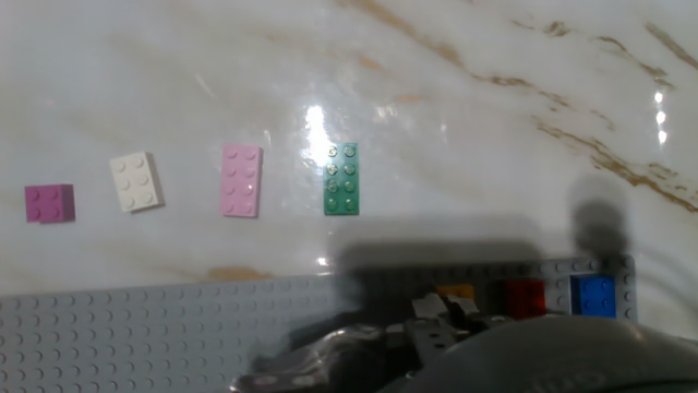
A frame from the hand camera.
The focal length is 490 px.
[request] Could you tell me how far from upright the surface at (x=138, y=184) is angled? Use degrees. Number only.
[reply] 83
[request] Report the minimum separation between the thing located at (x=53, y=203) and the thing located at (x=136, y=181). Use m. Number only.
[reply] 0.02
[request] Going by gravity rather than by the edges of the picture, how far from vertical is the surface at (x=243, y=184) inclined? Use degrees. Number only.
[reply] 88
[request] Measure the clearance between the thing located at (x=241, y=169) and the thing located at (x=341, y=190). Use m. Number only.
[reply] 0.03
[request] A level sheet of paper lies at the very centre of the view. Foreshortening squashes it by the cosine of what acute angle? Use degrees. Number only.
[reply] 2
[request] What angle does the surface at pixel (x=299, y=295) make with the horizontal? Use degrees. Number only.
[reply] 1
